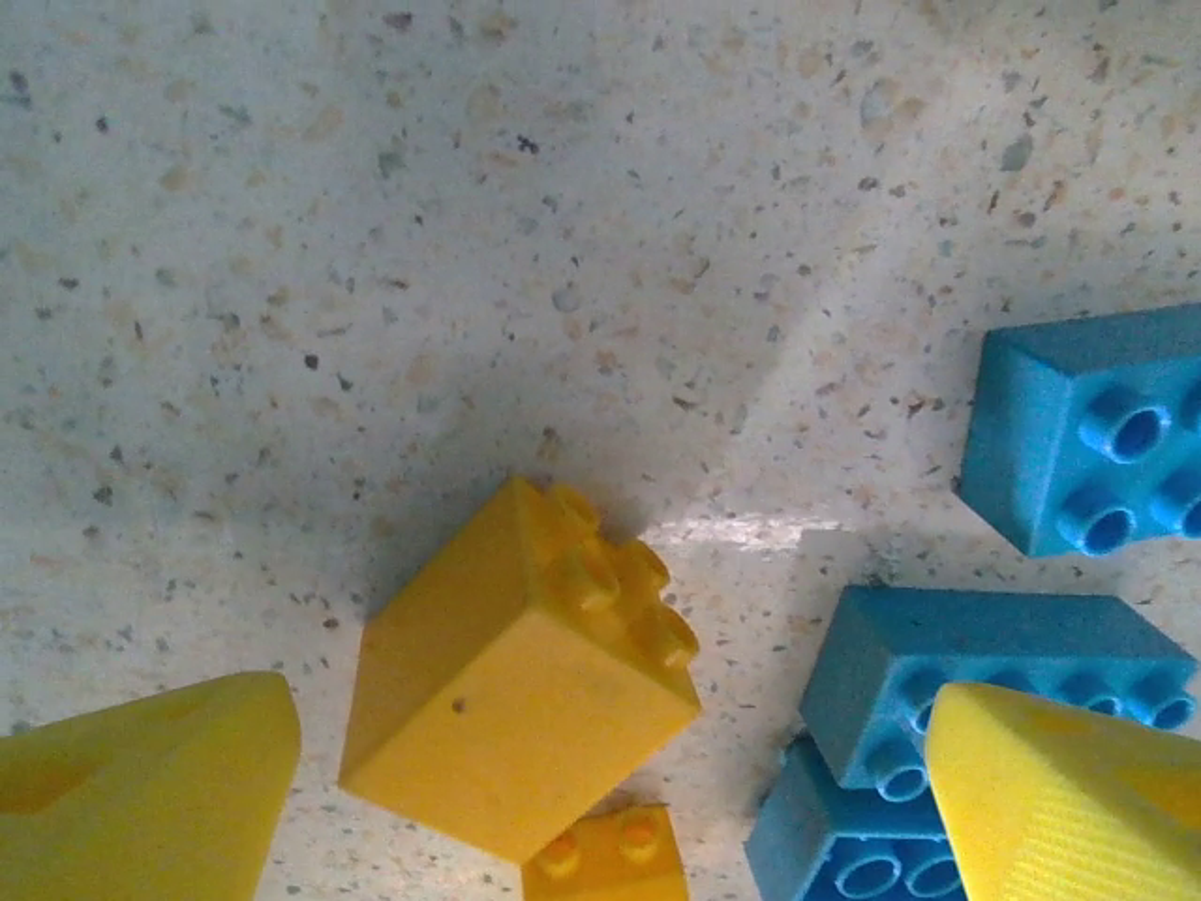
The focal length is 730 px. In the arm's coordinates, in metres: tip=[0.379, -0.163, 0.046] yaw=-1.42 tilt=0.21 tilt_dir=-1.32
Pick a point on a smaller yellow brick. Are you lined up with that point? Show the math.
Smaller yellow brick: pixel (610, 855)
Spot straight below the gripper: (607, 705)
Offset right in the image ≈ 0.005 m
Offset up in the image ≈ -0.062 m
Image right, in the arm's axes = (cos(yaw), sin(yaw)) = (cos(-1.42), sin(-1.42)) = (0.150, -0.989)
Image up, in the arm's axes = (-sin(yaw), cos(yaw)) = (0.989, 0.150)
Move = offset right × image right + offset up × image up = 0.005 × (0.150, -0.989) + (-0.062) × (0.989, 0.150) = (-0.061, -0.014) m
Goal = tip + move = (0.379, -0.163) + (-0.061, -0.014) = (0.318, -0.177) m
Length of the move = √((-0.061)² + (-0.014)²) = 0.063 m
Lined up (within 0.02 m)? 0.063 ≥ 0.02, so no
